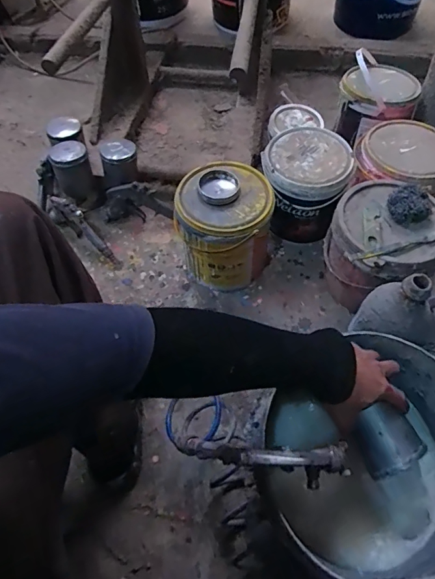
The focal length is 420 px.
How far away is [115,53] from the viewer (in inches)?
40.25

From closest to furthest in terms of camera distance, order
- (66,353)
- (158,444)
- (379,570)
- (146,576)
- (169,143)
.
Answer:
1. (66,353)
2. (379,570)
3. (146,576)
4. (158,444)
5. (169,143)

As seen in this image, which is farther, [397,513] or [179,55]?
[179,55]

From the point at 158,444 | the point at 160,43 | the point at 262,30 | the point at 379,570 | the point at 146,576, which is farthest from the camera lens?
the point at 160,43

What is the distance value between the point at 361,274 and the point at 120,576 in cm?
59.7

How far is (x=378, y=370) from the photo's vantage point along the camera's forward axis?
0.51 metres

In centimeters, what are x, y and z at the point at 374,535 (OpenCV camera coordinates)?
(19.9, 30.3, 58.5)

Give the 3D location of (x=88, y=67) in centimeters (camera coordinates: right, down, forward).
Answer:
(-42.5, -73.2, 130.3)

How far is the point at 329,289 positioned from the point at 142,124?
2.371ft

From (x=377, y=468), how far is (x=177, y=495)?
346mm

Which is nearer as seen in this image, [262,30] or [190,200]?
[190,200]

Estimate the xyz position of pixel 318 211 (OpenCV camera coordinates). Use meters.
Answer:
(0.207, -0.163, 0.842)

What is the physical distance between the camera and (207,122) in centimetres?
118.2

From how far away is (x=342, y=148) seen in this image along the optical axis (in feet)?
2.72

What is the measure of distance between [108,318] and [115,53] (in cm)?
94.7

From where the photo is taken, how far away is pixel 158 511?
73.6 cm

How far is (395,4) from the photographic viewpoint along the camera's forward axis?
1.23 metres

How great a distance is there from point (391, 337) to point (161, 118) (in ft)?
3.12

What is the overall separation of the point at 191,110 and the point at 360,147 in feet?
1.97

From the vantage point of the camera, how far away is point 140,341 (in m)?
0.35

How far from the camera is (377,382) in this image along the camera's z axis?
501 mm

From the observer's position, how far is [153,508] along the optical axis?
73.7 cm

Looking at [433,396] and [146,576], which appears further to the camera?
[146,576]
